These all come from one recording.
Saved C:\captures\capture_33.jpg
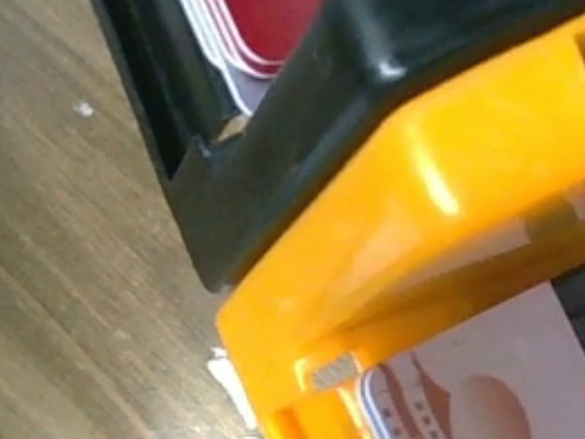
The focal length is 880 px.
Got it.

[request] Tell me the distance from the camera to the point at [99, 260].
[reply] 0.159 meters
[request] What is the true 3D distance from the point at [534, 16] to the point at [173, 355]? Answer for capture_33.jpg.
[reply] 0.111 meters
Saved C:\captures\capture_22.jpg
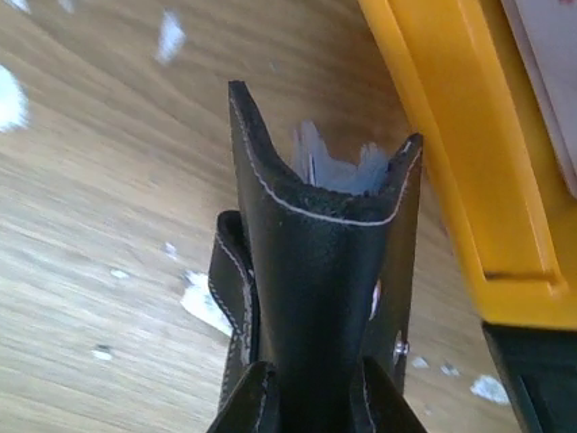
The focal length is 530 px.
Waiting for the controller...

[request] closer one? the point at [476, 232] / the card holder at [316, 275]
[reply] The card holder at [316, 275]
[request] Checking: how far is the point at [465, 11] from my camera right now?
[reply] 0.122 meters
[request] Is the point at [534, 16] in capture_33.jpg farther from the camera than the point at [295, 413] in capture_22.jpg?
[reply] No
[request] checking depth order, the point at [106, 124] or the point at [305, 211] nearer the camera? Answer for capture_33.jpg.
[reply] The point at [305, 211]
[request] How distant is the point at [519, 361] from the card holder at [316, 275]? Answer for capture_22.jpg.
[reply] 0.112 meters
